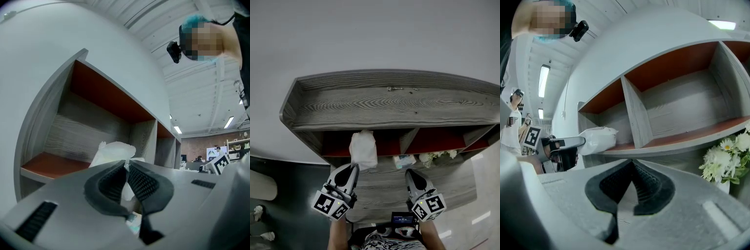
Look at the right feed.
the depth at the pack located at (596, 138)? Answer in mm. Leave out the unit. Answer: 219
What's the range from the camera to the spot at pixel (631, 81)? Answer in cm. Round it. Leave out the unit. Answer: 22
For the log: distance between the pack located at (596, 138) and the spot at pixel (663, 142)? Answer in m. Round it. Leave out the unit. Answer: 0.19
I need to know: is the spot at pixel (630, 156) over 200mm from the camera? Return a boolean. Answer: true
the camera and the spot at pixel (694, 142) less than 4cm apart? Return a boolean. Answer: false
